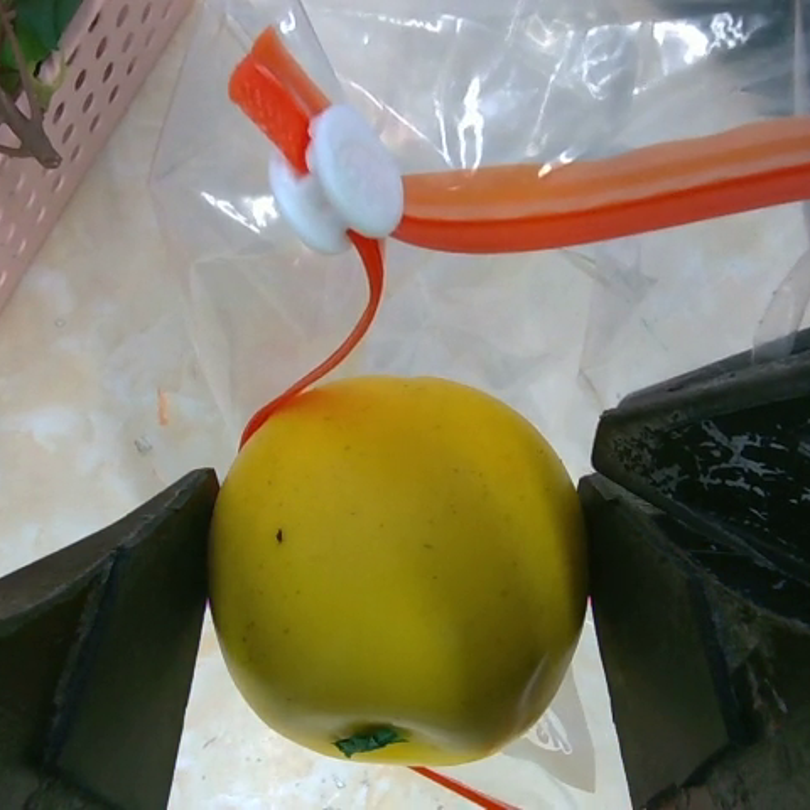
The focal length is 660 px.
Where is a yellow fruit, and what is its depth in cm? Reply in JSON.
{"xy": [399, 535], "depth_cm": 10.5}
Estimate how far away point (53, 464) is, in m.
0.268
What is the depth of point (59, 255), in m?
0.277
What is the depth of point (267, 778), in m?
0.273
